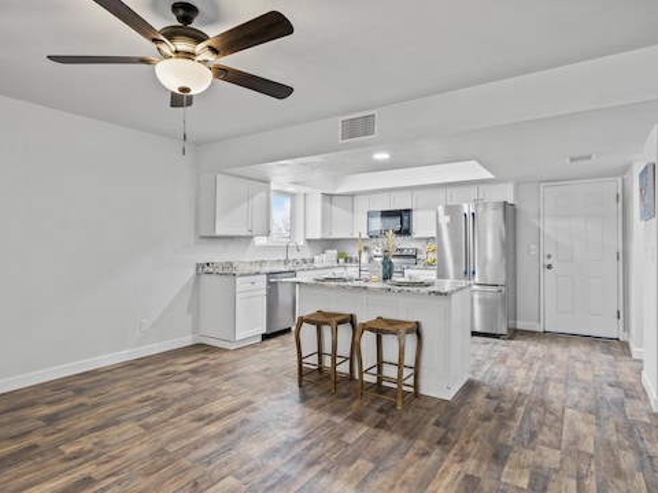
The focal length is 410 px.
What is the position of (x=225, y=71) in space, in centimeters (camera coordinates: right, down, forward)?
(-55, -93, 218)

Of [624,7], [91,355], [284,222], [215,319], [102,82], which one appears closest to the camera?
[624,7]

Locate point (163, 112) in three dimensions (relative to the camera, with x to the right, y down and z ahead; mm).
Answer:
(-1539, -1243, 3784)

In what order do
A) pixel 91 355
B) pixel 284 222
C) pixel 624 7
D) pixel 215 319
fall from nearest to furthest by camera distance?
pixel 624 7
pixel 91 355
pixel 215 319
pixel 284 222

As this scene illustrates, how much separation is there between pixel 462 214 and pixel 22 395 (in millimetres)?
5214

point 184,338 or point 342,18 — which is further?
point 184,338

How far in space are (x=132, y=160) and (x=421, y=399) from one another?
12.0 feet

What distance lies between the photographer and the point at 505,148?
3841 millimetres

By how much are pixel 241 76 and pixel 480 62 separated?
5.28ft

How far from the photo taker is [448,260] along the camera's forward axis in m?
5.78

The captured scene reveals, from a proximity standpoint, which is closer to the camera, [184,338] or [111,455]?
[111,455]

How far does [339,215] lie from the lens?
7142 millimetres

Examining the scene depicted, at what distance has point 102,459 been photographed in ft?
7.56

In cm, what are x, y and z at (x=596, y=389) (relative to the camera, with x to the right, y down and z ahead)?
(225, 120, 353)

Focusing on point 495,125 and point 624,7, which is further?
point 495,125

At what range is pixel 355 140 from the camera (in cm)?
372

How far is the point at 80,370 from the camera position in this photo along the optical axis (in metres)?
3.84

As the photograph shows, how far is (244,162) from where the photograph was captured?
14.9 ft

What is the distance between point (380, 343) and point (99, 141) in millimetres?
3325

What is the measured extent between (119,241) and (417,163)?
128 inches

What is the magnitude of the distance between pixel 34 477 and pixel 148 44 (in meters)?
2.53

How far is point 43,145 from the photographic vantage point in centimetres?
360

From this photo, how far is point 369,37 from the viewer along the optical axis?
2.42 meters
